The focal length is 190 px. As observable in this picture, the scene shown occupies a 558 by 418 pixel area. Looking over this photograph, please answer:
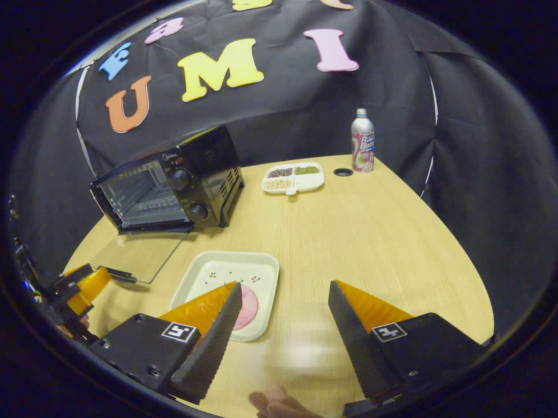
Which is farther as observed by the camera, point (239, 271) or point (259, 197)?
point (259, 197)

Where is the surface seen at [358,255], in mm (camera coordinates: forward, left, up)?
(254, -120, -78)

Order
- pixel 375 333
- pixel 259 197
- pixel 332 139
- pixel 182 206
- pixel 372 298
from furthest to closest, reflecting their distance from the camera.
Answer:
pixel 332 139, pixel 259 197, pixel 182 206, pixel 372 298, pixel 375 333

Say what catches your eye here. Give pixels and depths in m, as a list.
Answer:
- oven (171, 186): 0.280 m
- plate (218, 273): 0.264 m
- food (248, 307): 0.201 m
- bottle (362, 140): 0.415 m

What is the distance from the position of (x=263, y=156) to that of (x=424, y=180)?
0.813 m

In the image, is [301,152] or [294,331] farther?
[301,152]

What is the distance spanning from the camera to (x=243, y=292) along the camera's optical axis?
221 millimetres

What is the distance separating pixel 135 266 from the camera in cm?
29.8

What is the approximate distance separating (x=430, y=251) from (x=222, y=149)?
18.53 inches

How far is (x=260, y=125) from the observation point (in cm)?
66.3

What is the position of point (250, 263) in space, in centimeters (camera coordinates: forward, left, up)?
(27.2, 4.3, -9.4)

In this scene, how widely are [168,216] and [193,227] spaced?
68 millimetres

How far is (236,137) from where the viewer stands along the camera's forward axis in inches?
27.31

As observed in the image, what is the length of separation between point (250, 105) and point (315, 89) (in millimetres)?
258

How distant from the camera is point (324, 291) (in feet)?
0.701

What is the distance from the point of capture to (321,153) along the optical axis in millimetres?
727

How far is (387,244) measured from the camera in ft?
0.844

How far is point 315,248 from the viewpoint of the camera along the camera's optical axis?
0.283 meters
